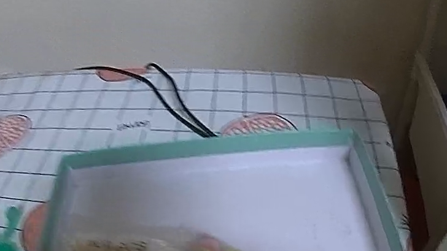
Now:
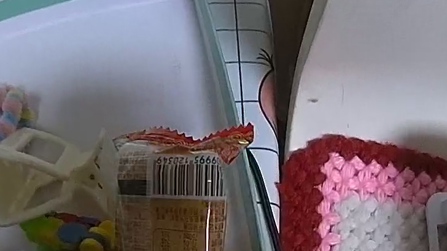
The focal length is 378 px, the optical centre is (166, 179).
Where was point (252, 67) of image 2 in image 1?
[400, 233]
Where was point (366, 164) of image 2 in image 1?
out of view
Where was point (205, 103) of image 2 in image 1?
out of view
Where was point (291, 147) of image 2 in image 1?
out of view
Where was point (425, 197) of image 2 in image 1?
out of view
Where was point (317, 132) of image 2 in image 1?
out of view
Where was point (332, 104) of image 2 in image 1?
out of view
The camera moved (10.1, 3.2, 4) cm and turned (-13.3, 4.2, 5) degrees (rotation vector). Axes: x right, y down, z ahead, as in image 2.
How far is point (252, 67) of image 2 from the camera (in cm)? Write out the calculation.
Match in image 1: (400, 233)
Lens distortion: too large to triangulate
Depth by eye: about 20.7 cm
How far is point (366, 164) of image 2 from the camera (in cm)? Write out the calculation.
Match in image 1: out of view, so can't triangulate
Depth by eye: about 16.9 cm
